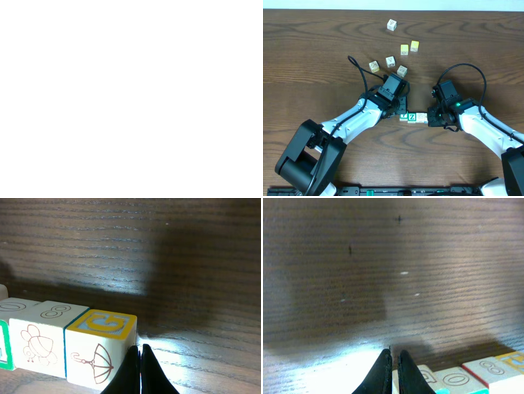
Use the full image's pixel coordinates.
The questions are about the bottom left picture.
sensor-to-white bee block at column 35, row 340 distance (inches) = 3
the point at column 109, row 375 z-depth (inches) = 3
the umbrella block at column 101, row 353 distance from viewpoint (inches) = 3
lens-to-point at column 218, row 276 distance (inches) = 4
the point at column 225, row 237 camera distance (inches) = 3
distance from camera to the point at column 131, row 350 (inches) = 3
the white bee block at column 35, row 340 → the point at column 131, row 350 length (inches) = 2
